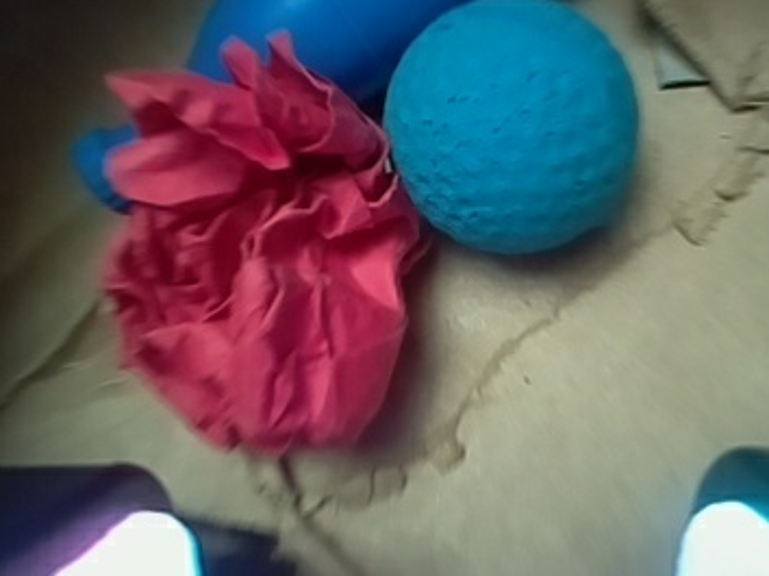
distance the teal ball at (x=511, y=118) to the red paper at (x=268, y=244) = 4.0 centimetres
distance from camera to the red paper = 10.6 centimetres
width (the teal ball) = 3.7 centimetres
